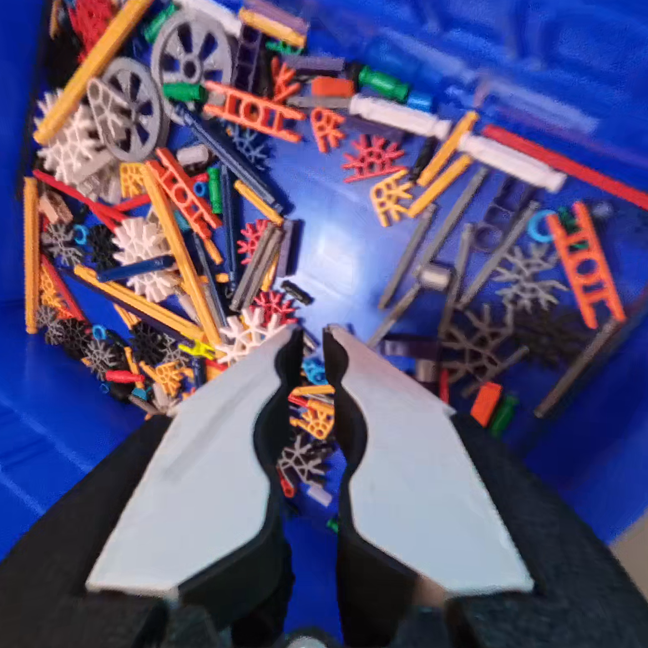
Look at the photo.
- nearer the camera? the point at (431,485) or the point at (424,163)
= point at (431,485)
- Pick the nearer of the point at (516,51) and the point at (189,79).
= point at (516,51)
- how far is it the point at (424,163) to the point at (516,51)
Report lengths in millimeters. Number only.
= 59
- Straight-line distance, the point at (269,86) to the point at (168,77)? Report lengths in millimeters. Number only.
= 47
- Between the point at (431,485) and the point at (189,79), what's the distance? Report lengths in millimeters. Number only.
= 180
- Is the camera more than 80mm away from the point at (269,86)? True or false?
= True
